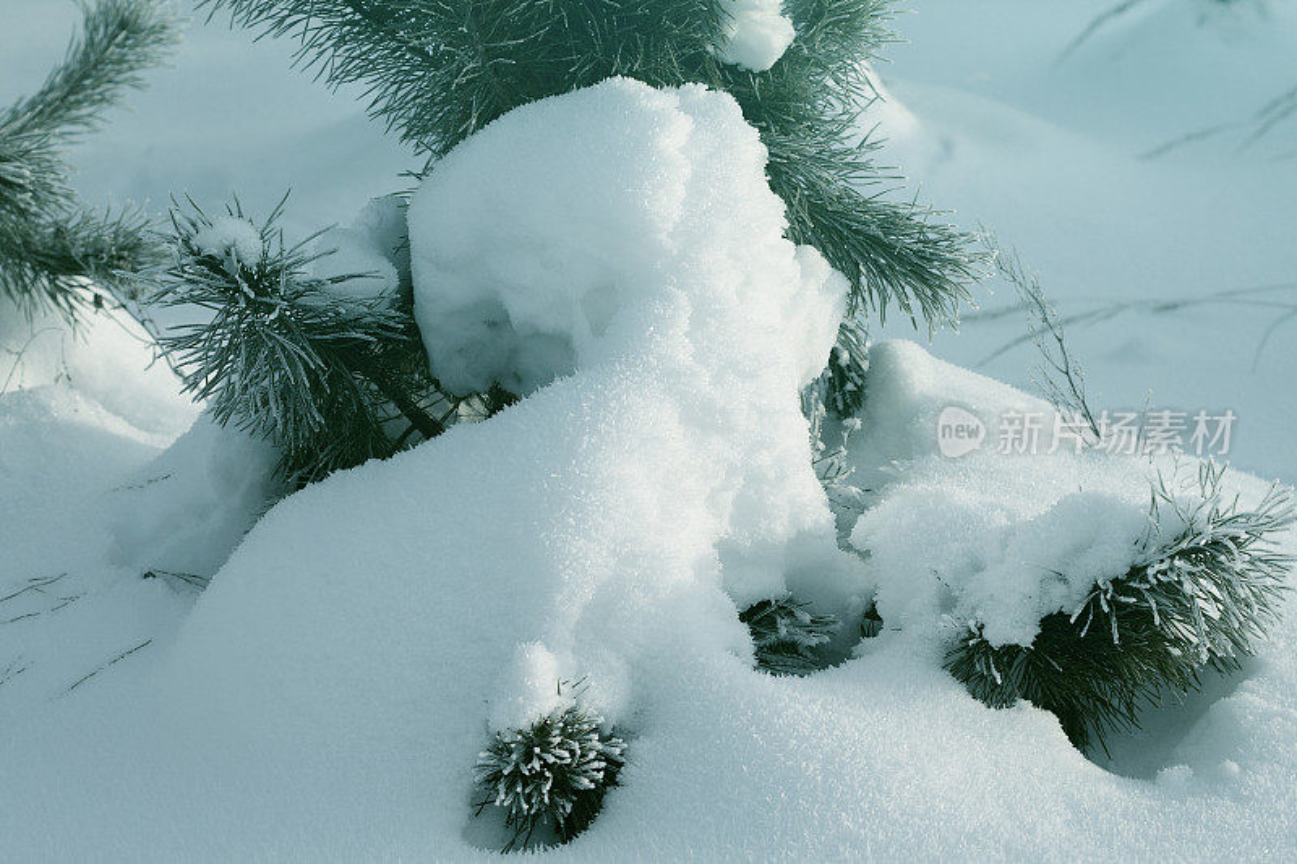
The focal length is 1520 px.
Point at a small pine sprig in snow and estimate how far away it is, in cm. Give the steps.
Position in the image: (550, 774)
Endpoints: (479, 812), (620, 738)
Span in pixels = sqrt((620 - 479)^2 + (812 - 738)^2) = 159 px
Physical span ≈ 8.2 cm
Distance from the camera = focal length * physical span / span in pixels = 1520 * 8.2 / 159 = 78.4 cm
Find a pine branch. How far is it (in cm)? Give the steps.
Position in the image: (788, 636)
Endpoints: (740, 615), (822, 650)
Span in pixels = sqrt((822 - 740)^2 + (650 - 615)^2) = 89 px
Physical span ≈ 5.5 cm
Distance from the camera = focal length * physical span / span in pixels = 1520 * 5.5 / 89 = 93.9 cm
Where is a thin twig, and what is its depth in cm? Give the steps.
Position in the image: (107, 665)
Endpoints: (65, 691), (151, 639)
Span in pixels = sqrt((151 - 65)^2 + (691 - 639)^2) = 100 px
Physical span ≈ 6.6 cm
Distance from the camera = focal length * physical span / span in pixels = 1520 * 6.6 / 100 = 100.3 cm
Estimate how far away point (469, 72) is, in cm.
100.6
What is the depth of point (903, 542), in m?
0.942
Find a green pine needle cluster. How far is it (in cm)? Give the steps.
Position in the image: (295, 350)
Endpoints: (172, 256), (425, 438)
Span in pixels = sqrt((425 - 172)^2 + (438 - 256)^2) = 312 px
Physical span ≈ 19.0 cm
Distance from the camera = focal length * physical span / span in pixels = 1520 * 19.0 / 312 = 92.6 cm
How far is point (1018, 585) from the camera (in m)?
0.886
